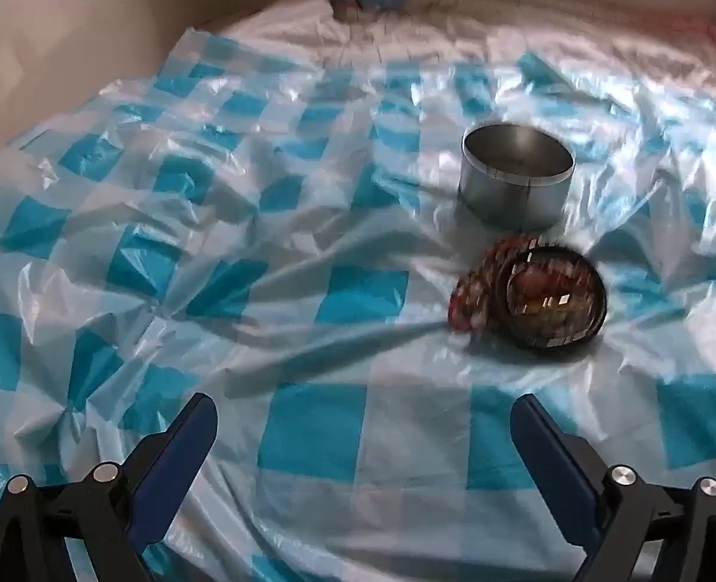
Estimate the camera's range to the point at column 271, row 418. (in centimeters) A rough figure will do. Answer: roughly 20 centimetres
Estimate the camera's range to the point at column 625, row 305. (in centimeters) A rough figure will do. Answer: roughly 19 centimetres
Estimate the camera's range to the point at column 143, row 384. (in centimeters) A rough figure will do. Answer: roughly 22 centimetres
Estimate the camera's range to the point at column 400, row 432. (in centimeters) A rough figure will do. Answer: roughly 18 centimetres
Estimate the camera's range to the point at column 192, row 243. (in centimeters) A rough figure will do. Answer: roughly 29 centimetres
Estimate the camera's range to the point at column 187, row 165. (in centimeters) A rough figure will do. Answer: roughly 31 centimetres
